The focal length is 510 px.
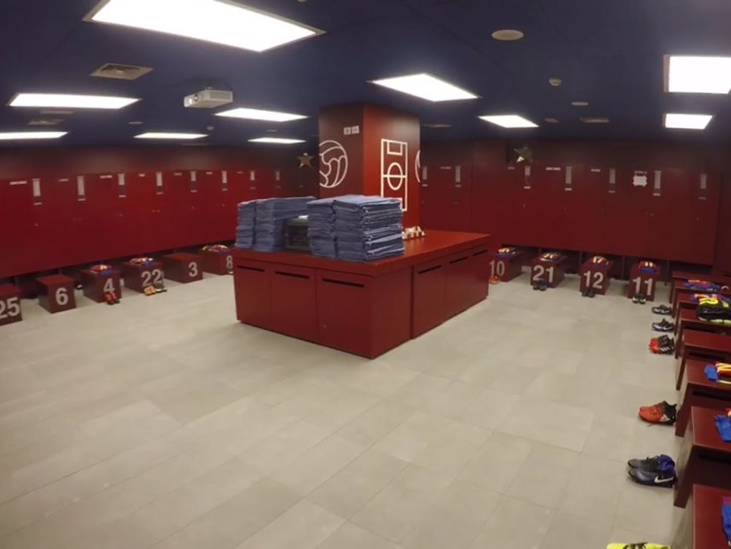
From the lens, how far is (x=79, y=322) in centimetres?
693

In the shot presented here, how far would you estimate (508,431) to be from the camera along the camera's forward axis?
12.0 ft

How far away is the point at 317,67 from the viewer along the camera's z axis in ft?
12.7

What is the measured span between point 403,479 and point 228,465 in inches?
45.6

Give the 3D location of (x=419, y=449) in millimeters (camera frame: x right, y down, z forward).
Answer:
(378, 1203, 3477)

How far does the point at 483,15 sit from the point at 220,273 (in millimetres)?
8173

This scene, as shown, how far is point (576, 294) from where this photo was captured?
26.0ft

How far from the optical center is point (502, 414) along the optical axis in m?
3.93

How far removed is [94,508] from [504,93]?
4.64 m

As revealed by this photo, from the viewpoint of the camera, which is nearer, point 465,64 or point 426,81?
point 465,64

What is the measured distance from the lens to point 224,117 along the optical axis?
6.66m

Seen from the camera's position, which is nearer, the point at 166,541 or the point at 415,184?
the point at 166,541

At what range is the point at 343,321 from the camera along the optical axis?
526 cm

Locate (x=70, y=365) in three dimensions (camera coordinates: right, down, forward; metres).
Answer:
(-3.00, 0.93, 5.29)

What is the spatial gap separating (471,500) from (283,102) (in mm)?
4506

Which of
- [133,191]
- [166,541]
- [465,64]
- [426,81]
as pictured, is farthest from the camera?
[133,191]

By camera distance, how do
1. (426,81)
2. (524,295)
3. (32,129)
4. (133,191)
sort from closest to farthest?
(426,81) < (32,129) < (524,295) < (133,191)

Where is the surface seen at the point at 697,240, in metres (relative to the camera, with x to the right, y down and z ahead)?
(5.55, -0.57, 8.22)

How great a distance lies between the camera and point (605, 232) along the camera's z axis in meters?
9.04

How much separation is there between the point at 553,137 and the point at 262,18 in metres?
7.74

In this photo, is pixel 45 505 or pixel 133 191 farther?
pixel 133 191

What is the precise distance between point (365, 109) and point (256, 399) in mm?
3455

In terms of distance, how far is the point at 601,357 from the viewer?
16.7ft
